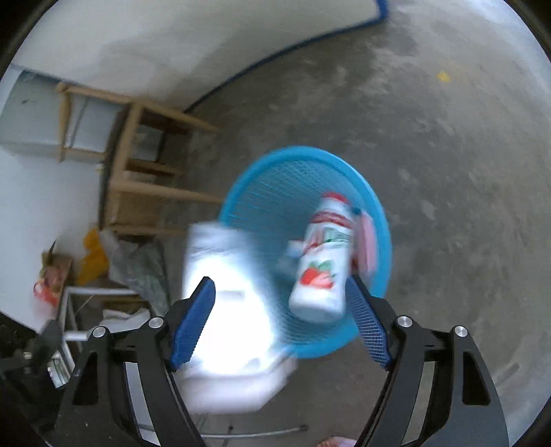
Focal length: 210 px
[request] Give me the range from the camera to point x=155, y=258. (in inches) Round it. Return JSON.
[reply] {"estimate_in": 43}
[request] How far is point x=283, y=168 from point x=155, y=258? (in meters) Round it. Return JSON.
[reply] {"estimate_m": 1.09}
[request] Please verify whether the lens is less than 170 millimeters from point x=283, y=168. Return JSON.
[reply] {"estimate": false}
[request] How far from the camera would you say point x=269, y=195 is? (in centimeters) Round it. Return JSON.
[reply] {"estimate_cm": 37}
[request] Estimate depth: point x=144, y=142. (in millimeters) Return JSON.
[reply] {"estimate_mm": 1130}
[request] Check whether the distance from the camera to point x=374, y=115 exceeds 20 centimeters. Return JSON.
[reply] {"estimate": true}
